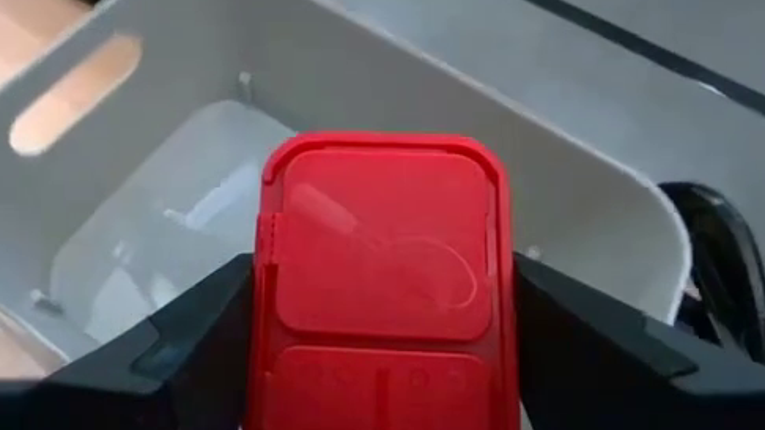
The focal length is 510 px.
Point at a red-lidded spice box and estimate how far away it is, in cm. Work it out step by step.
Position in the image: (384, 306)
Endpoints: (254, 304), (513, 304)
Span in pixels = 513 − 254 = 259 px
Real span ≈ 4.6 cm
Depth = focal length × real span ÷ span in pixels = 510 × 4.6 ÷ 259 = 9.1 cm
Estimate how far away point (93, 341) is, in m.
0.193
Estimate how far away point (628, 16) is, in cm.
115.1
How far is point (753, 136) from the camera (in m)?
0.969
